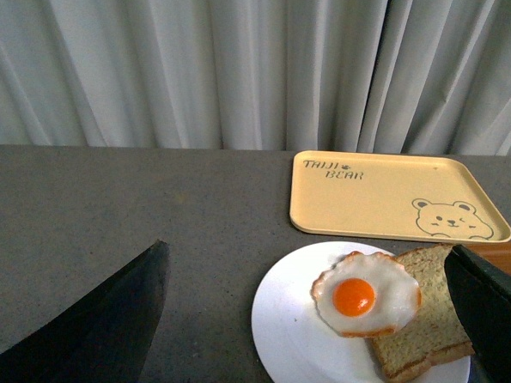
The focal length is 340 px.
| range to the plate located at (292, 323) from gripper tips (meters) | 0.28 |
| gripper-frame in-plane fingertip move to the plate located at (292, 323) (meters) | 0.01 to the right, 0.23 down |
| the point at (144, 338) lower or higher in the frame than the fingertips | lower |
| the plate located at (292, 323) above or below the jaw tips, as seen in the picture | below |
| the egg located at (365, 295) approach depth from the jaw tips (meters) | 0.15 |
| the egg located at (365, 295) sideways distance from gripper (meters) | 0.08 to the right |
